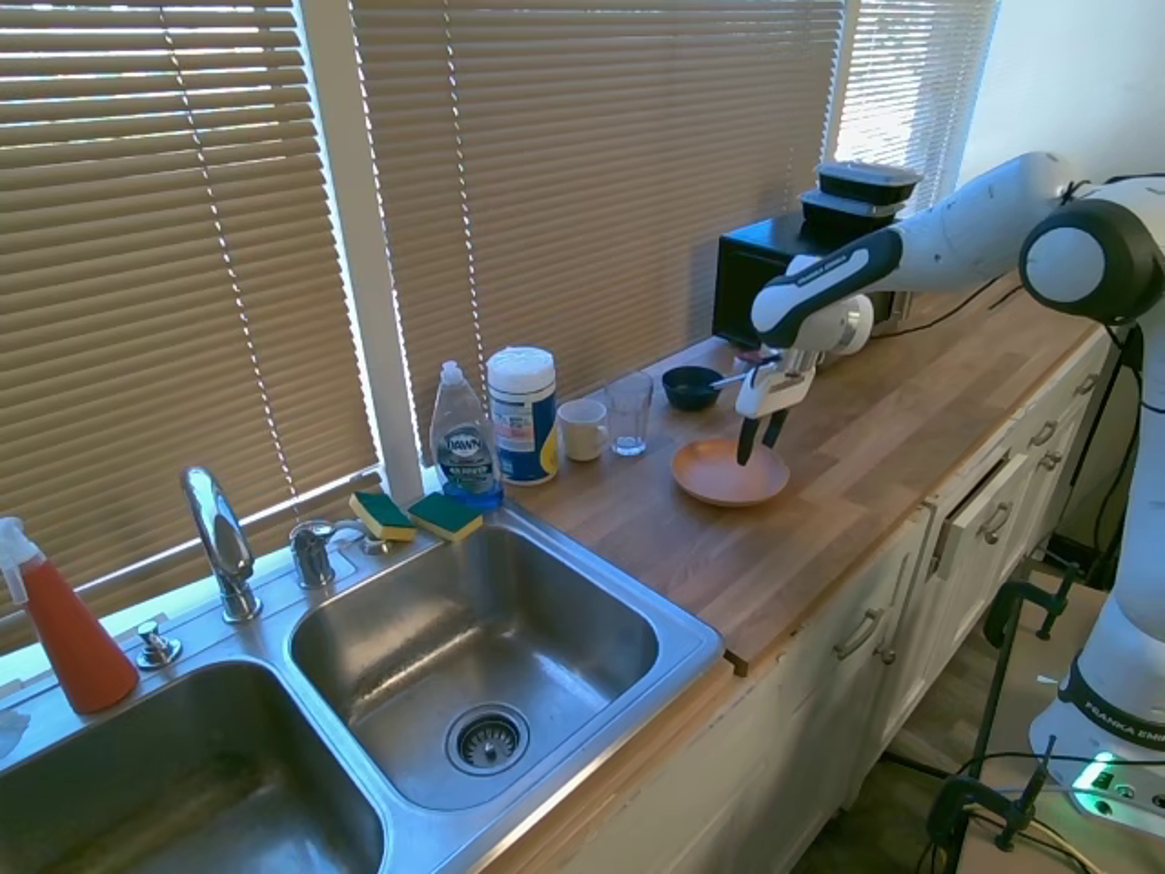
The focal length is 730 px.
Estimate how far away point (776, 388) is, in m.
1.167
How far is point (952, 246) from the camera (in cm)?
81.5
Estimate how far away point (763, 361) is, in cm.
111.4
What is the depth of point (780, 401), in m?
1.193
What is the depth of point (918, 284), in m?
0.869
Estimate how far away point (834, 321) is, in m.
1.016
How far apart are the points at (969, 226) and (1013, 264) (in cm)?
6.7
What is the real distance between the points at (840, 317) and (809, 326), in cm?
5.2
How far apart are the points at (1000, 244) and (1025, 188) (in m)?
0.061
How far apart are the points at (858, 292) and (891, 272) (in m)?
0.052
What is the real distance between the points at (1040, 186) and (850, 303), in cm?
31.2
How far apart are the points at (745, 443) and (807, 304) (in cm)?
30.3
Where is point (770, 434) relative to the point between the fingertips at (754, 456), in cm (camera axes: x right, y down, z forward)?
3.2, -3.7, 1.6
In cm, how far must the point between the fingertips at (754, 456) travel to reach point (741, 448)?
5.7
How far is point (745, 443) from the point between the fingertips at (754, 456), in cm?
6.5
